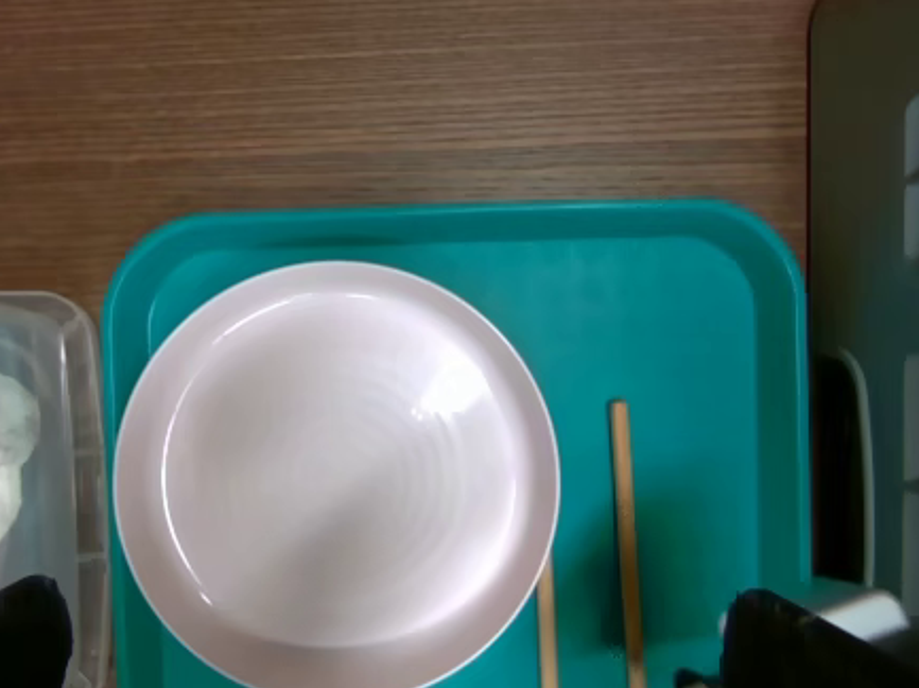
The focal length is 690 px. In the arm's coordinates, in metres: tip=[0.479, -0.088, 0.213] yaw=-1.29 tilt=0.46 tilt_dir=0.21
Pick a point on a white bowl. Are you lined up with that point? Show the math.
White bowl: pixel (338, 455)
Spot straight below the gripper: (381, 447)
Offset right in the image ≈ -0.019 m
Offset up in the image ≈ -0.003 m
Image right, in the arm's axes = (cos(yaw), sin(yaw)) = (cos(-1.29), sin(-1.29)) = (0.277, -0.961)
Image up, in the arm's axes = (-sin(yaw), cos(yaw)) = (0.961, 0.277)
Move = offset right × image right + offset up × image up = -0.019 × (0.277, -0.961) + (-0.003) × (0.961, 0.277) = (-0.008, 0.017) m
Goal = tip + move = (0.479, -0.088) + (-0.008, 0.017) = (0.471, -0.071) m
Distance to move = √((-0.008)² + 0.017²) = 0.019 m
Lined up (within 0.02 m)? 0.019 < 0.02, so yes
